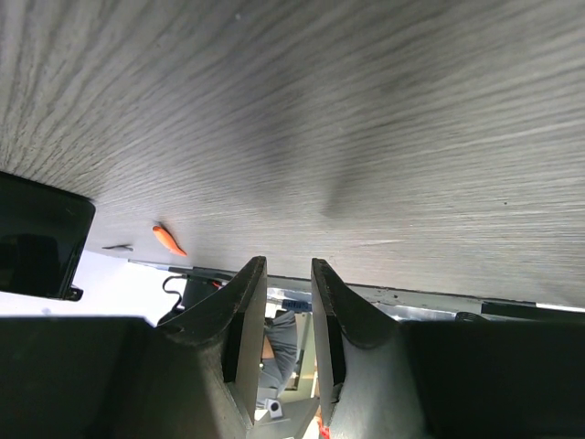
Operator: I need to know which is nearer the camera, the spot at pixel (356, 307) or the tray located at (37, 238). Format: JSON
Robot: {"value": "spot at pixel (356, 307)"}
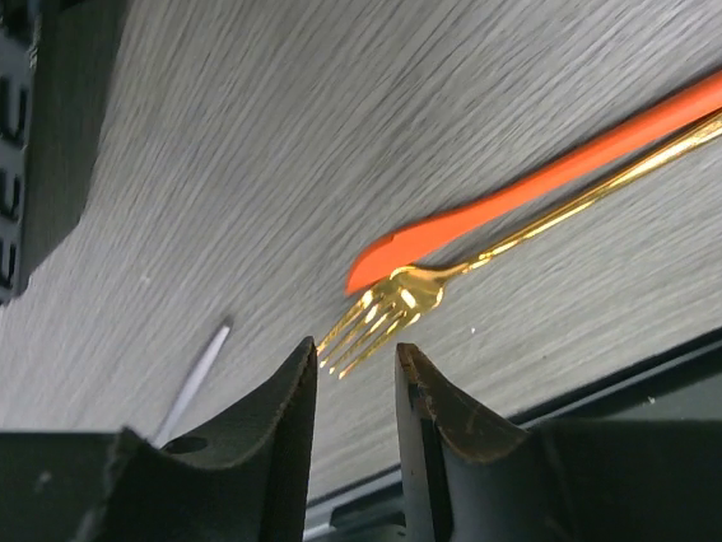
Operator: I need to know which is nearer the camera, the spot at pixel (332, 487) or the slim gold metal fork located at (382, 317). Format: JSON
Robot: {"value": "slim gold metal fork located at (382, 317)"}
